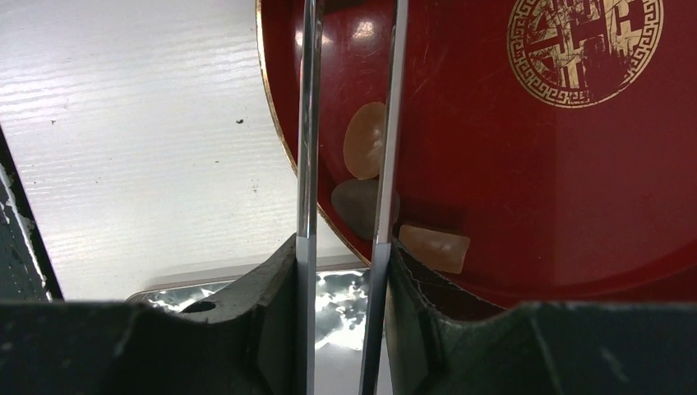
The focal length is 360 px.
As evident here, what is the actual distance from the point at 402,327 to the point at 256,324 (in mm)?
38

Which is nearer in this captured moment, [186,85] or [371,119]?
[371,119]

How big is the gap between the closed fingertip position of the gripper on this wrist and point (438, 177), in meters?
0.071

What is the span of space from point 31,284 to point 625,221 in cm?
36.0

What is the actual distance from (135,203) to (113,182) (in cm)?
1.7

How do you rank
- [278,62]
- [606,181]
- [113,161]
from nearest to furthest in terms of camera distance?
1. [278,62]
2. [606,181]
3. [113,161]

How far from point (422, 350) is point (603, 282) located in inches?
7.45

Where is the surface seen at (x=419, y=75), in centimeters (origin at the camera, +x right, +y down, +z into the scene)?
(3.7, -6.2, 17.8)

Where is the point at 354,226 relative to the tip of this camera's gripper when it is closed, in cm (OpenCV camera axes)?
(0.6, -0.3, 3.3)

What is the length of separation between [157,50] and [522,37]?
187 millimetres

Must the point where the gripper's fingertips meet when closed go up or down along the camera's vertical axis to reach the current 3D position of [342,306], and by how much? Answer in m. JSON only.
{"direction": "down", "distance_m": 0.048}

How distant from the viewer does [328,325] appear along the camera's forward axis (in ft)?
0.714

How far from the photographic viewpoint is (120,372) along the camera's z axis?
32 mm

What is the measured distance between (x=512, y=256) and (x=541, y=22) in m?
0.120

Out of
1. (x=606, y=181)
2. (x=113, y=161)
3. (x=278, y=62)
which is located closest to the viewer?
(x=278, y=62)

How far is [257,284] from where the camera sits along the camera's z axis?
0.295ft

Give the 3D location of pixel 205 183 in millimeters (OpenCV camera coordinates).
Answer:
(-82, -9, 204)

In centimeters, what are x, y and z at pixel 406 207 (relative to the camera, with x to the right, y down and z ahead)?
(3.3, 0.5, 19.5)

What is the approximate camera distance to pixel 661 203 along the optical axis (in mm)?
186

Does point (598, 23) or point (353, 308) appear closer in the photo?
point (598, 23)

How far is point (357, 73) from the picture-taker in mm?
179

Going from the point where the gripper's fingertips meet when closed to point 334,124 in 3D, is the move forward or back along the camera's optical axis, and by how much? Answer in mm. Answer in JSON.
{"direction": "forward", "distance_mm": 36}

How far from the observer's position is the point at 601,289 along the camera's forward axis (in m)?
0.198

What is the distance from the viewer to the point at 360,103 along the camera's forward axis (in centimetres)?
18.3

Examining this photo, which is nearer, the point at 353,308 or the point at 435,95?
the point at 435,95

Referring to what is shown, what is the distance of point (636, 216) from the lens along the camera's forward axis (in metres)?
0.188

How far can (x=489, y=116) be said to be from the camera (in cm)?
18.1
